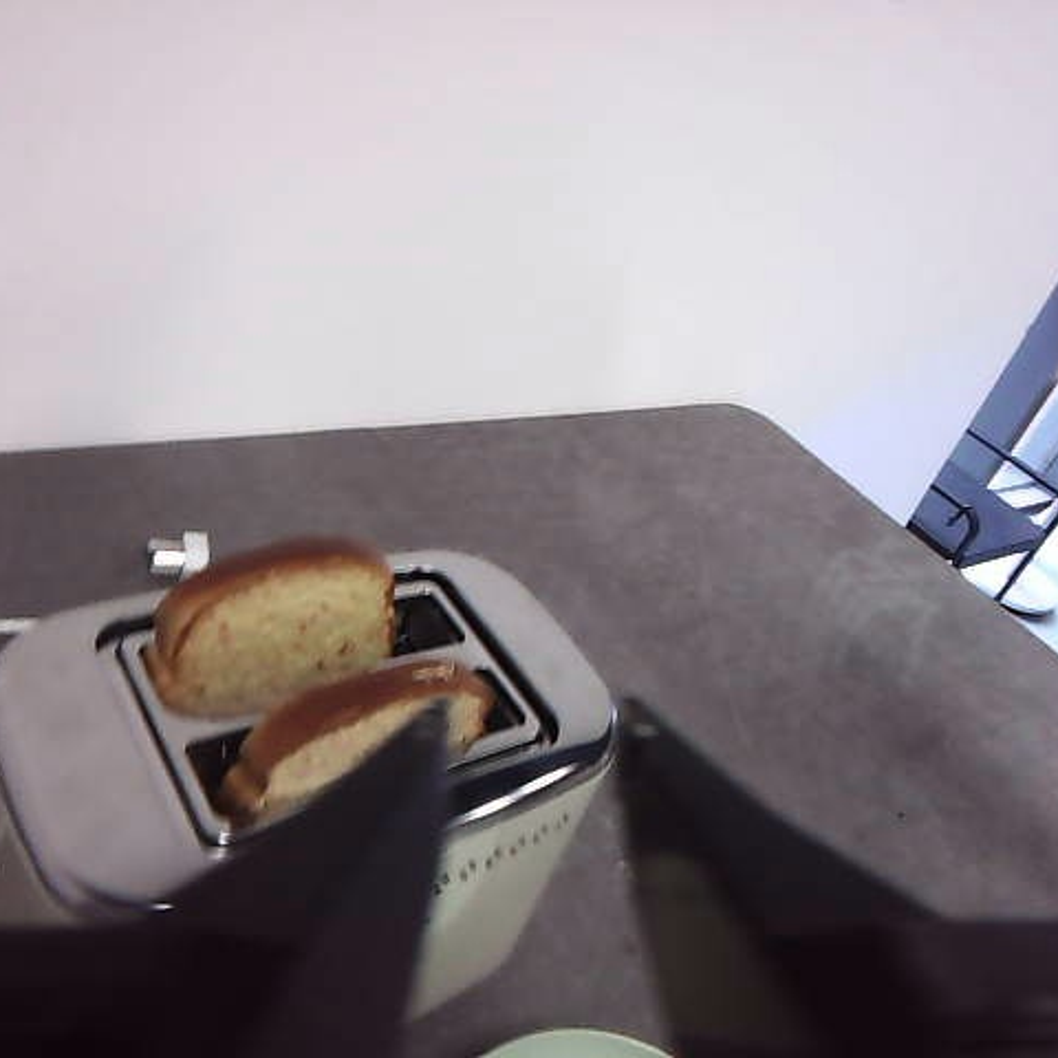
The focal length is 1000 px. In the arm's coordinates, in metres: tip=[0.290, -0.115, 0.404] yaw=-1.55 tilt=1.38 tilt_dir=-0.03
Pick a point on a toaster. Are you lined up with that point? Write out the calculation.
Toaster: at (80, 752)
Going straight down, the gripper lands: below the picture
Error right in the picture: about -0.113 m
Error up in the picture: about 0.166 m
Picture right, in the arm's axes = (cos(yaw), sin(yaw)) = (cos(-1.55), sin(-1.55)) = (0.021, -1.000)
Picture up, in the arm's axes = (-sin(yaw), cos(yaw)) = (1.000, 0.021)
Move = error right * picture right + error up * picture up = -0.113 * (0.021, -1.000) + 0.166 * (1.000, 0.021) = (0.164, 0.116) m
Target = tip + move = (0.290, -0.115) + (0.164, 0.116) = (0.454, 0.001) m
Distance to move = sqrt(0.164^2 + 0.116^2) = 0.201 m
Lined up (within 0.02 m)? 0.201 >= 0.02, so no
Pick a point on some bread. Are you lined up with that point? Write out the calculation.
Bread: at (270, 624)
Going straight down, the gripper lands: below the picture
Error right in the picture: about -0.062 m
Error up in the picture: about 0.228 m
Picture right, in the arm's axes = (cos(yaw), sin(yaw)) = (cos(-1.55), sin(-1.55)) = (0.021, -1.000)
Picture up, in the arm's axes = (-sin(yaw), cos(yaw)) = (1.000, 0.021)
Move = error right * picture right + error up * picture up = -0.062 * (0.021, -1.000) + 0.228 * (1.000, 0.021) = (0.227, 0.067) m
Target = tip + move = (0.290, -0.115) + (0.227, 0.067) = (0.517, -0.048) m
Distance to move = sqrt(0.227^2 + 0.067^2) = 0.237 m
Lined up (within 0.02 m)? 0.237 >= 0.02, so no
